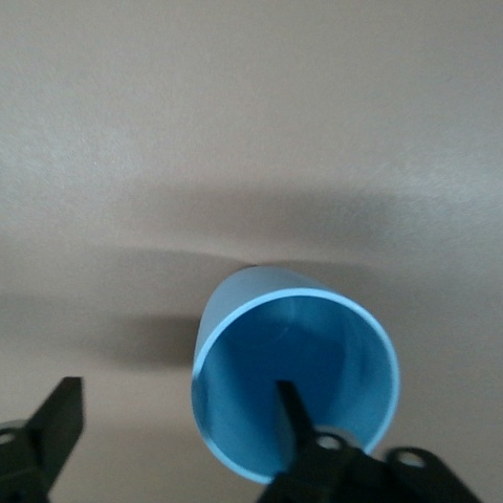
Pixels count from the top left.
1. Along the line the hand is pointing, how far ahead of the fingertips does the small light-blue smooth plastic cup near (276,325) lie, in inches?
3.7 inches
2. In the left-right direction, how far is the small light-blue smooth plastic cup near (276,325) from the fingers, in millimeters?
56 millimeters to the right
